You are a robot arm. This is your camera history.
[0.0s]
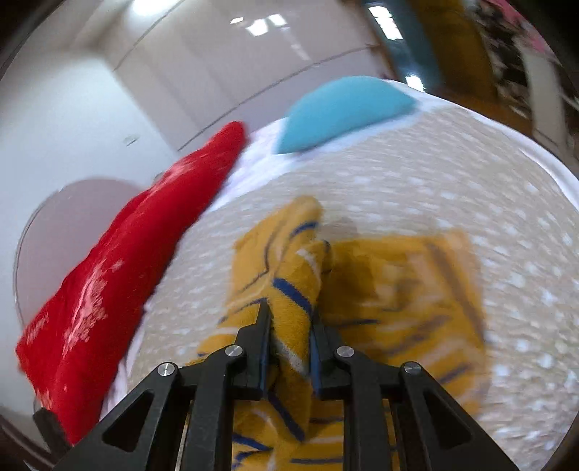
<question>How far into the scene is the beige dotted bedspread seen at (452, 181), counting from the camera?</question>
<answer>roughly 246 mm</answer>
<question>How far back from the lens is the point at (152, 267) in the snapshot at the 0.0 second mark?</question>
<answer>roughly 495 mm</answer>
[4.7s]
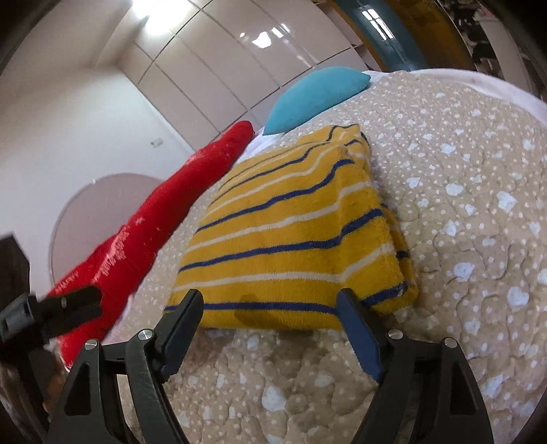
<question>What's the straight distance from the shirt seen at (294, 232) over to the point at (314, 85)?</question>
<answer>roughly 674 mm</answer>
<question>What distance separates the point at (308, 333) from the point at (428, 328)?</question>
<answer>roughly 76 mm</answer>
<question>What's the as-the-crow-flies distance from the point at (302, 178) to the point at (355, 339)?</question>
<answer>roughly 124 mm</answer>
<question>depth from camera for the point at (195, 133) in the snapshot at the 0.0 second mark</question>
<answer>roughly 1831 mm</answer>
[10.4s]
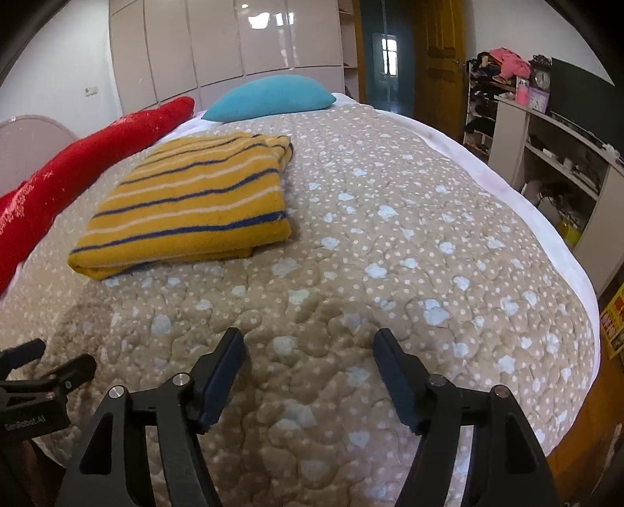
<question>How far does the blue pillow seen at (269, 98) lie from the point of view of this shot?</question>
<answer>roughly 605 mm</answer>
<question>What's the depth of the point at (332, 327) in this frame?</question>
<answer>roughly 131 mm</answer>
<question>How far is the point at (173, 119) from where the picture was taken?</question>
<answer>roughly 835 mm</answer>
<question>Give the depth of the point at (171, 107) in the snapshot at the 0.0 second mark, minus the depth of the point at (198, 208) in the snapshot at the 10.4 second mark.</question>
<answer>1444 mm</answer>
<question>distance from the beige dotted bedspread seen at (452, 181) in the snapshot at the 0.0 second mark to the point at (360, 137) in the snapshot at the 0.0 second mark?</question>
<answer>roughly 293 mm</answer>
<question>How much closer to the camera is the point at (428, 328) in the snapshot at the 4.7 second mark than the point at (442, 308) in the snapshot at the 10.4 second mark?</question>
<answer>56 mm</answer>
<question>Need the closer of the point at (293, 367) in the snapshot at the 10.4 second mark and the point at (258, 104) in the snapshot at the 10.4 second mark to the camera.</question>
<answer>the point at (293, 367) in the snapshot at the 10.4 second mark</answer>
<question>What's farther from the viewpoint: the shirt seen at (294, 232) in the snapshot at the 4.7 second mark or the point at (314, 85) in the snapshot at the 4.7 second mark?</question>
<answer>the point at (314, 85) in the snapshot at the 4.7 second mark</answer>
